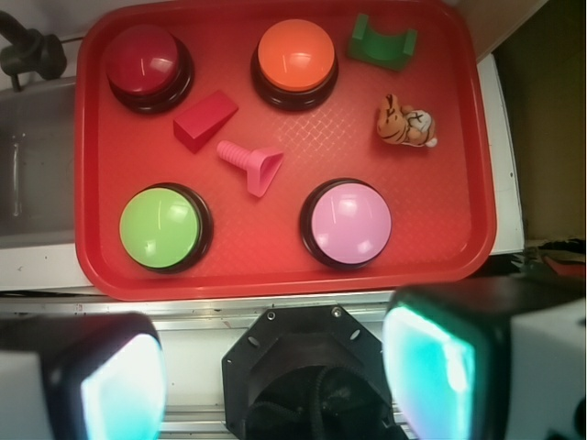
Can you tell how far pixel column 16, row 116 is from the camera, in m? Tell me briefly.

The camera is separated from pixel column 16, row 116 by 0.320 m.

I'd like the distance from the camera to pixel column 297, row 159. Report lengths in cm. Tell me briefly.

Pixel column 297, row 159 is at a depth of 31.0 cm.

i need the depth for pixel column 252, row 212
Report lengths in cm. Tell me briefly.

The z-distance from the camera to pixel column 252, row 212 is 30.7 cm.

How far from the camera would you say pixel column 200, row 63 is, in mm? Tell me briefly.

Pixel column 200, row 63 is at a depth of 315 mm.

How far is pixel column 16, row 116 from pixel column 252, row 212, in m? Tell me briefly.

Pixel column 16, row 116 and pixel column 252, row 212 are 0.300 m apart.

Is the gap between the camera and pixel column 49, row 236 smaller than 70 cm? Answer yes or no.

yes

